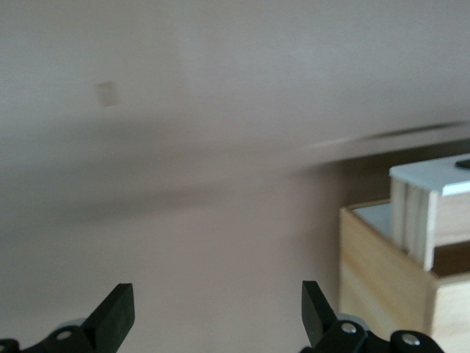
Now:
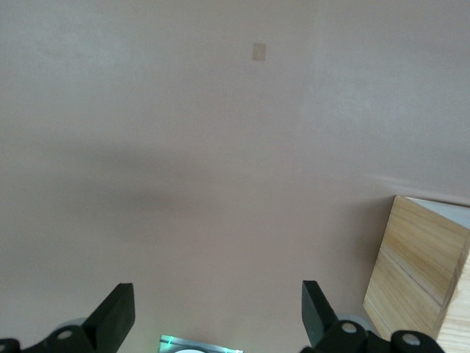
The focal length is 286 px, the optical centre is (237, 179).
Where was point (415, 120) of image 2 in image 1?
[336, 118]
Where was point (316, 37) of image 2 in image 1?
[177, 54]
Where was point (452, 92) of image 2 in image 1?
[370, 71]
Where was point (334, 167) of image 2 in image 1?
[259, 202]
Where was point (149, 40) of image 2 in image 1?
out of view
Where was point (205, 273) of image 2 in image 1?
out of view
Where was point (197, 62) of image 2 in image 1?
[34, 135]
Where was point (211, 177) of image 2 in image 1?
[117, 261]
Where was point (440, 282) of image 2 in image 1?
hidden
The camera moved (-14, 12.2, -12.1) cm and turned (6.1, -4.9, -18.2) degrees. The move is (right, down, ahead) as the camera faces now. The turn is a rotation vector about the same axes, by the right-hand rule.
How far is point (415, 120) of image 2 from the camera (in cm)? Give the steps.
Same point in image 1: (336, 118)
Lens distortion: small
With the camera's turn undone = (336, 118) rotated by (-6.1, 4.9, 18.2) degrees = (372, 186)
Shift in y = 186 − 120 = 66 px
Pixels from centre = 186 − 179 = 7 px
Depth = (focal length × move down − pixels from centre × move ahead) ÷ shift = (286 × 12.2 − 7 × (-12.1)) ÷ 66 = (3489.2 − (-84.7)) ÷ 66 = 3573.9 ÷ 66 = 54.1 cm
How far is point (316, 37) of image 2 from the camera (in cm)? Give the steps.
Same point in image 1: (177, 54)
Lens distortion: small
With the camera's turn undone = (177, 54) rotated by (-6.1, 4.9, 18.2) degrees = (239, 81)
Shift in x = 239 − 316 = -77 px
Pixels from centre = 239 − 237 = 2 px
Depth = (focal length × move right − pixels from centre × move ahead) ÷ shift = (286 × (-14) − 2 × (-12.1)) ÷ (-77) = (-4004 − (-24.2)) ÷ (-77) = -3979.8 ÷ (-77) = 51.7 cm
